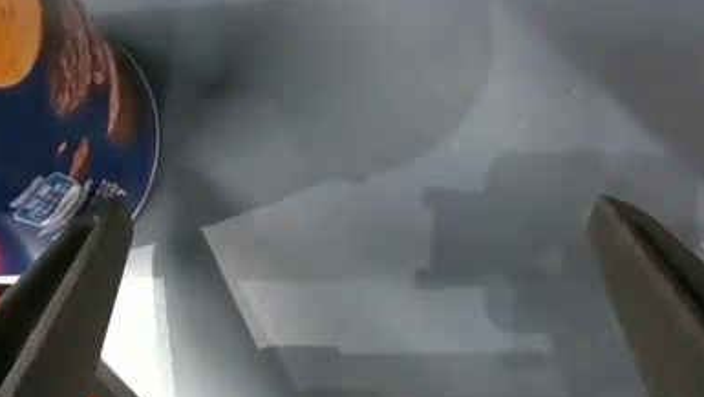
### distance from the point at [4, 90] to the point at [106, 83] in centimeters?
3.6 centimeters

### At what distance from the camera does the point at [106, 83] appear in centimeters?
11.9 centimeters

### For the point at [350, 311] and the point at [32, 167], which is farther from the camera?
the point at [350, 311]

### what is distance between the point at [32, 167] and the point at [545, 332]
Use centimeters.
11.5 centimeters

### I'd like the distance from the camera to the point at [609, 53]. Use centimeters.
15.9 centimeters

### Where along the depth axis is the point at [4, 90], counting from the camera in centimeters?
8.4 centimeters

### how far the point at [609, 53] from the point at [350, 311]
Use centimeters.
9.2 centimeters

